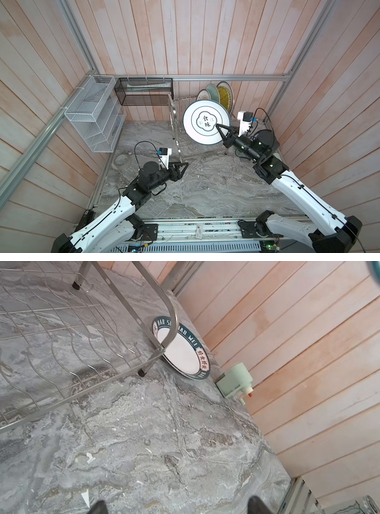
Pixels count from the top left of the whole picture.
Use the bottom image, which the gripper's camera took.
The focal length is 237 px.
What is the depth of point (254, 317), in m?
0.764
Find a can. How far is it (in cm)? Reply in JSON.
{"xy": [351, 511], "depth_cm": 52.7}
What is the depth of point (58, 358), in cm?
38.6
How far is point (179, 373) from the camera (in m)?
0.591
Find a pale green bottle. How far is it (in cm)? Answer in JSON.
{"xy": [236, 381], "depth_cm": 64.5}
